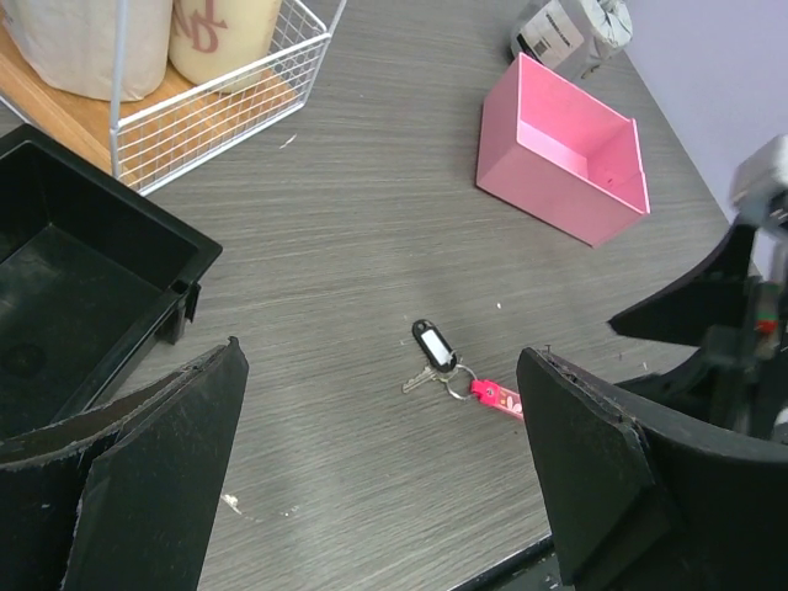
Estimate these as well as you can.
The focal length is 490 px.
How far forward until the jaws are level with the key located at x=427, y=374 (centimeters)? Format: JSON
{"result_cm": 11.5}
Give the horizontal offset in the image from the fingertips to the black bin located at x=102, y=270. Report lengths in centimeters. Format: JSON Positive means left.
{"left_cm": 18.2}
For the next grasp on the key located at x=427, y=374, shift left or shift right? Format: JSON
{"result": "right"}
